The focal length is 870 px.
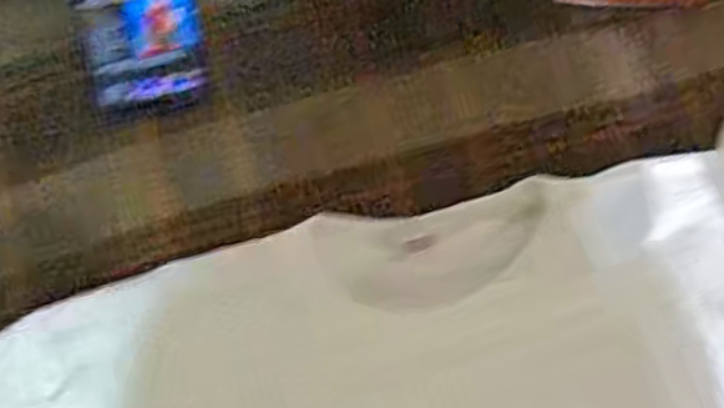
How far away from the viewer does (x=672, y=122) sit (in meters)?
0.67

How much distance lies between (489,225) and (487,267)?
0.03 meters

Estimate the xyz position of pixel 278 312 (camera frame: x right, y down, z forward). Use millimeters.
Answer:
(-55, 70, 557)

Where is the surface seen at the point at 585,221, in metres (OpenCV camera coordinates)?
(0.141, 0.012, 0.585)

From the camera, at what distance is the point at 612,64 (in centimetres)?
67.5

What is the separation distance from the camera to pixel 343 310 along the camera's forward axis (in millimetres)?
563

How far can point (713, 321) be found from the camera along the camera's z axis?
57.9 centimetres

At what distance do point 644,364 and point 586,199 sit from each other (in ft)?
0.37

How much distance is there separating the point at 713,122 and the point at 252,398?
1.264 ft

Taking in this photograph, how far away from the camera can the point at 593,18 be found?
0.68 m

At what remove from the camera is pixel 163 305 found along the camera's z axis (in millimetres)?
542

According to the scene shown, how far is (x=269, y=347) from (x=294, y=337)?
0.02m

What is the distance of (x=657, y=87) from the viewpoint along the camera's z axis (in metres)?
0.67

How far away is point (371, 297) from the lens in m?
0.56

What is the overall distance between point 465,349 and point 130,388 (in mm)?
212

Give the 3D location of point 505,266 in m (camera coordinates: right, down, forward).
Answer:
(0.089, 0.040, 0.570)

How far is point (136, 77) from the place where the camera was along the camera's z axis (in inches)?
22.98
